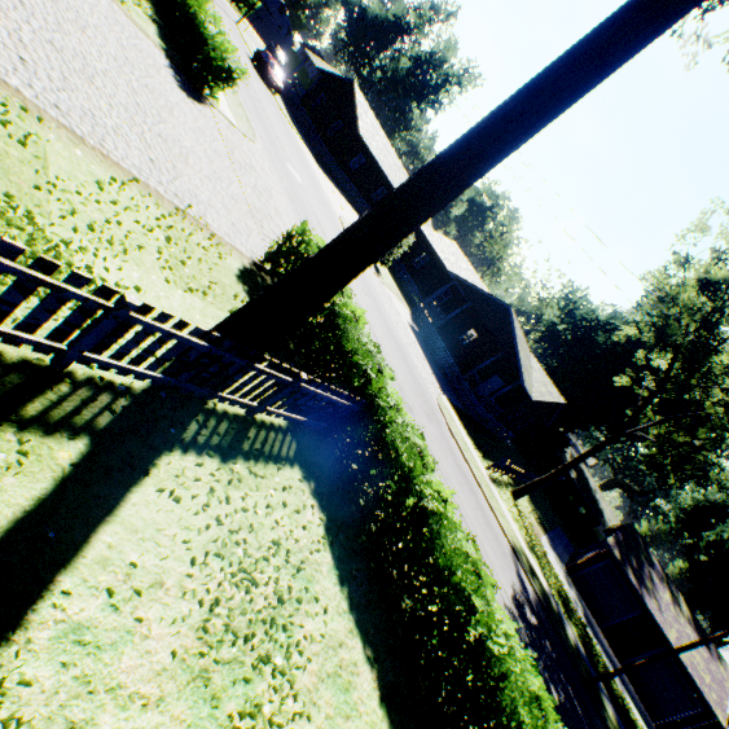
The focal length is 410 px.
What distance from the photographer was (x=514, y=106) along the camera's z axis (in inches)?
193

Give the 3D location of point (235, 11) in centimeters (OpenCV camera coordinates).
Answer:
(-1578, -4334, 5396)

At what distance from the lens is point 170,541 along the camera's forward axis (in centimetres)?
472

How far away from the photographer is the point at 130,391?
5.52m

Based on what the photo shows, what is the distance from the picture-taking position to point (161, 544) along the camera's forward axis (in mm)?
4544

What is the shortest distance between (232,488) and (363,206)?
46611 mm

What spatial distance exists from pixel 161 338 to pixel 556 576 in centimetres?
2584

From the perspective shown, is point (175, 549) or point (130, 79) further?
point (130, 79)

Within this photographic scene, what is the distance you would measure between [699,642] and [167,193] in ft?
74.9

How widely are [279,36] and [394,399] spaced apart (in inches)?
3198

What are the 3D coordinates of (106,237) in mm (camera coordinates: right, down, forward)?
(-4134, -2022, 6987)

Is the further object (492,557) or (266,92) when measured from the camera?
(266,92)

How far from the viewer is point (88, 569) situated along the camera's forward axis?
3.89 m

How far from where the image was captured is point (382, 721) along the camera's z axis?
5738 millimetres

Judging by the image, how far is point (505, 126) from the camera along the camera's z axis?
4976mm

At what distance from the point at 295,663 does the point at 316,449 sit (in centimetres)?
413

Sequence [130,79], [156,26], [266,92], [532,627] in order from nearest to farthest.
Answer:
1. [130,79]
2. [532,627]
3. [156,26]
4. [266,92]

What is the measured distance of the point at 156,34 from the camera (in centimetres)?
1659

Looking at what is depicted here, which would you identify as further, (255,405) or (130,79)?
(130,79)

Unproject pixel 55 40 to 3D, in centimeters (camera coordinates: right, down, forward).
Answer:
(-651, -681, 942)

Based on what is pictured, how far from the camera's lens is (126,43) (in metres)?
13.2

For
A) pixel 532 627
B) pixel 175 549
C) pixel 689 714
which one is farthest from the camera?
pixel 689 714

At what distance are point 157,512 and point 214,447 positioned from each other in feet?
4.91
